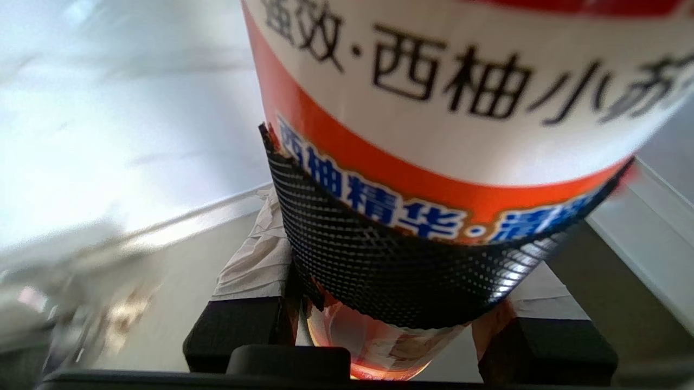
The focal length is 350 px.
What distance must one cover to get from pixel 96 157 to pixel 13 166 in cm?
7.6

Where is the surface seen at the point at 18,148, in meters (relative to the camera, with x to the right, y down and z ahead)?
(-0.346, -0.053, 0.366)

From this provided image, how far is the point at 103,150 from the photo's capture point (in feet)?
1.327

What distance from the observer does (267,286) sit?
0.090m

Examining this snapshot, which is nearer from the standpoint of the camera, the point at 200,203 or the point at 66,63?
the point at 66,63

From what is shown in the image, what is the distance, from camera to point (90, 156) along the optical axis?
0.404m

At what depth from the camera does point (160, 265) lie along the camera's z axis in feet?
1.812

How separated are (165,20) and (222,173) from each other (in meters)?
0.219

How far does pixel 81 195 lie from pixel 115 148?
0.286 feet

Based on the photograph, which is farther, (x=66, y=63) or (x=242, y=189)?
(x=242, y=189)

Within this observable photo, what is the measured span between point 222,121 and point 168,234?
222 millimetres

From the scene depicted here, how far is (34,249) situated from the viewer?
0.461 meters

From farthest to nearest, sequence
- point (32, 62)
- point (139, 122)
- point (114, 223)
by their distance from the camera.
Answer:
point (114, 223), point (139, 122), point (32, 62)

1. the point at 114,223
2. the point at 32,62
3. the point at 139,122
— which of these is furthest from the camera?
the point at 114,223

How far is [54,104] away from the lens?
0.351 metres

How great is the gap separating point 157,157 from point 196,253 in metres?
0.184

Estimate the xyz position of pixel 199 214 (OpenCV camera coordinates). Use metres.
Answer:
(-0.229, 0.023, 0.545)

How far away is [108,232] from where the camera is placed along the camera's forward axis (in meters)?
0.493

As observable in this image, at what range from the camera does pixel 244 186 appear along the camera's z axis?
54.0cm

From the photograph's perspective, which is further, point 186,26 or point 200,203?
point 200,203

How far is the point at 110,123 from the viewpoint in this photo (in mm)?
385

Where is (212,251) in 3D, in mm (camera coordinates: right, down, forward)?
(-217, 84, 563)

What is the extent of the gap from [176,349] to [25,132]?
0.314m
